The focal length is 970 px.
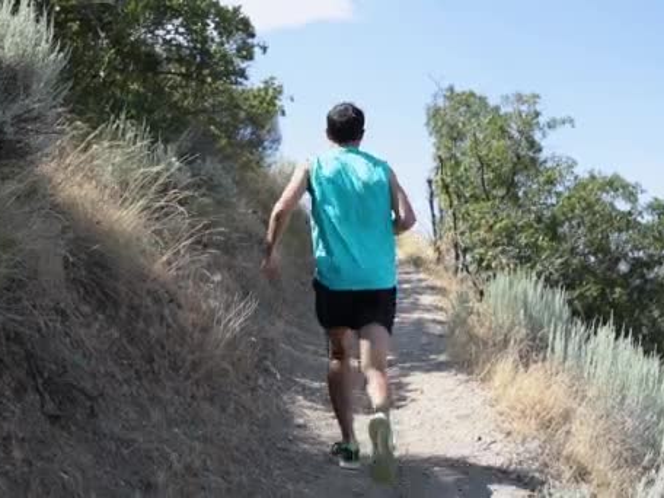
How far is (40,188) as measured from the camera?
18.5 feet

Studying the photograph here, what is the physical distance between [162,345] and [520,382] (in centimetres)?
258

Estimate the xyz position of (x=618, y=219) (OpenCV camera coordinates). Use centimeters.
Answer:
(587, -61, 2007)

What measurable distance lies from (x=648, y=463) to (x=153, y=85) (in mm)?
6337

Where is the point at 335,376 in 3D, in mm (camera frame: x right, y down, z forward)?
(19, 673, 5123)

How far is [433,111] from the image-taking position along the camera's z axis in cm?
2155

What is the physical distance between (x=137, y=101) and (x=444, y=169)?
39.8ft

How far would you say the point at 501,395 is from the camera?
22.7 ft

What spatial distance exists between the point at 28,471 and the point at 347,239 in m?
1.87

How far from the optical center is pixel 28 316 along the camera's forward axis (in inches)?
176

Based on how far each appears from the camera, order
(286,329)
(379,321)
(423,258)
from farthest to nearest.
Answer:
(423,258)
(286,329)
(379,321)

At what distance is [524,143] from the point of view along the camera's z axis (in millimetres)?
20571

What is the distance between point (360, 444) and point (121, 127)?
3608mm

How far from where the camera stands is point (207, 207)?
9.59m

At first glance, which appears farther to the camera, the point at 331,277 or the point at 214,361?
the point at 214,361

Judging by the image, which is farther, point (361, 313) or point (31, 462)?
point (361, 313)

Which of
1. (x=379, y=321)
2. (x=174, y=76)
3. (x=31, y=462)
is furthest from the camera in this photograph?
(x=174, y=76)

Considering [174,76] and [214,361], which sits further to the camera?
[174,76]

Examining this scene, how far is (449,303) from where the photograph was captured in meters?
11.5

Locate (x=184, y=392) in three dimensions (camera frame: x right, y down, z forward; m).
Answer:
(-0.85, 0.83, 5.57)

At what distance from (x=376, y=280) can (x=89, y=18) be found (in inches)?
211

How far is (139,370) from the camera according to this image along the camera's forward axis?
5.36 meters

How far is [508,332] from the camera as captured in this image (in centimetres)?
850
